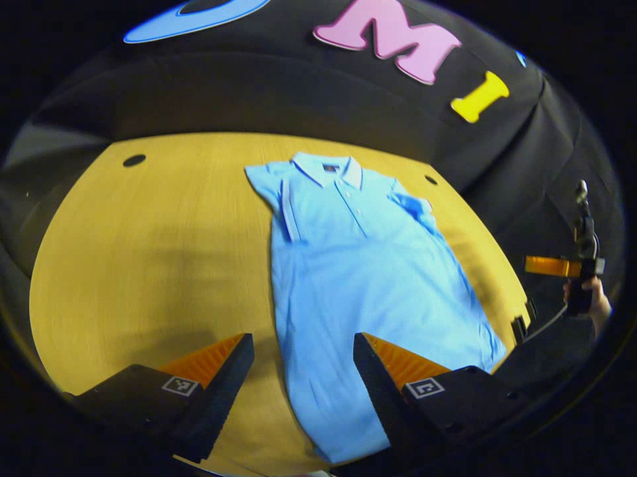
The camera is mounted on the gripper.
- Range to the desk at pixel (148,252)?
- ~7.8 in
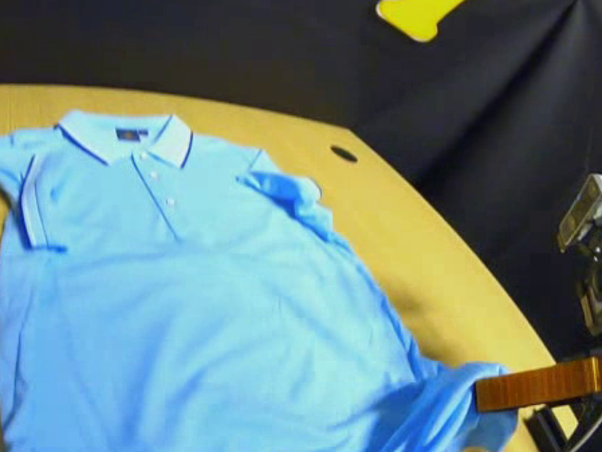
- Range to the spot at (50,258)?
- ~11.2 in
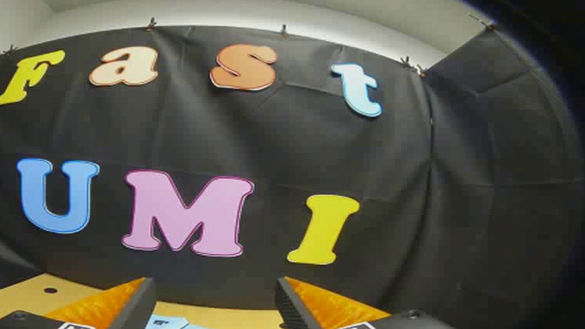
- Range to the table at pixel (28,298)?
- ~13.2 in
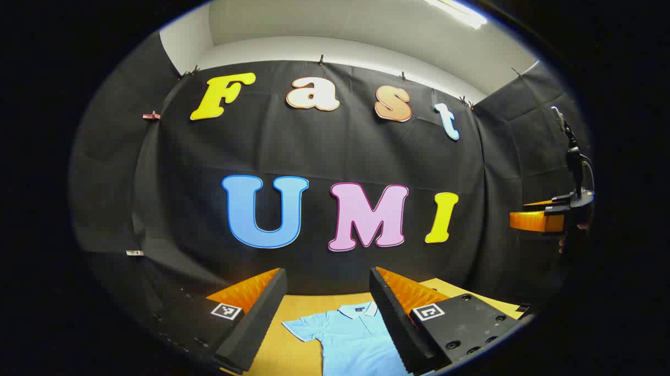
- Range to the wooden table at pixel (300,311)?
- ~21.5 in
